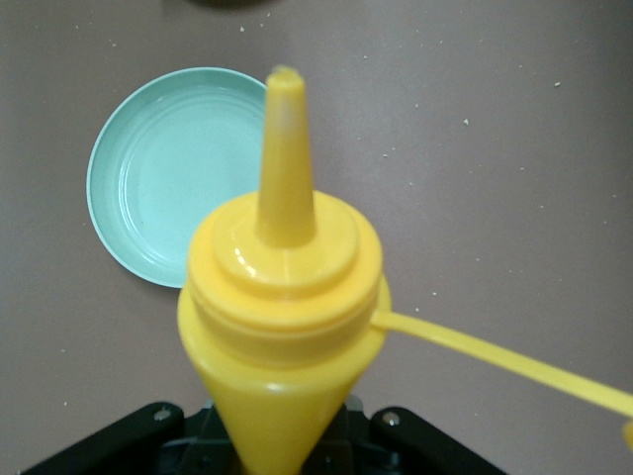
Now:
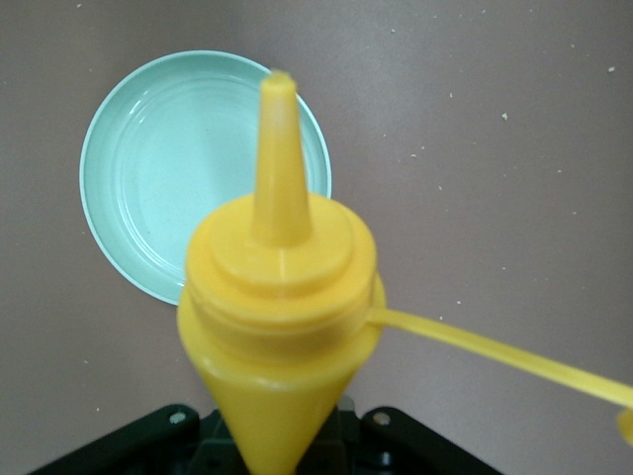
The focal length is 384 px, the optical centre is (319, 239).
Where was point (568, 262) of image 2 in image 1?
[541, 254]
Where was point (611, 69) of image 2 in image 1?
[557, 84]
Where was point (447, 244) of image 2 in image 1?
[420, 236]
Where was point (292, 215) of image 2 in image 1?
moved
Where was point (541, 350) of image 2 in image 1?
[525, 347]
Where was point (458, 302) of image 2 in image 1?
[434, 293]
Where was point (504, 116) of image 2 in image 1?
[466, 121]
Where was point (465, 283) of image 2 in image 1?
[440, 274]
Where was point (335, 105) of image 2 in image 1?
[316, 115]
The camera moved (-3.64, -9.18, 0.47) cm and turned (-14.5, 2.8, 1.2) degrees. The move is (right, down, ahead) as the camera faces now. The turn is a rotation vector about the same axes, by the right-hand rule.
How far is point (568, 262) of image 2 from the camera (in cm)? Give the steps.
Same point in image 1: (541, 254)
Lens distortion: small
Without the rotation = (541, 254) rotated by (14.5, -2.8, -1.2) degrees = (521, 152)
Parallax in y = 152 - 262 = -110 px
Pixels from centre = 152 - 239 = -87 px
Depth = (focal length * move down - pixels from centre * move ahead) / parallax = (384 * (-9.18) - (-87) * 0.47) / (-110) = (-3525.12 - (-40.89)) / (-110) = -3484.23 / (-110) = 31.7 cm
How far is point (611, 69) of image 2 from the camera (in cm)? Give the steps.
Same point in image 1: (557, 84)
Lens distortion: small
Without the rotation = (557, 84) rotated by (14.5, -2.8, -1.2) degrees = (560, -43)
Parallax in y = -43 - 69 = -112 px
Pixels from centre = -43 - 239 = -282 px
Depth = (focal length * move down - pixels from centre * move ahead) / parallax = (384 * (-9.18) - (-282) * 0.47) / (-112) = (-3525.12 - (-132.54)) / (-112) = -3392.58 / (-112) = 30.3 cm
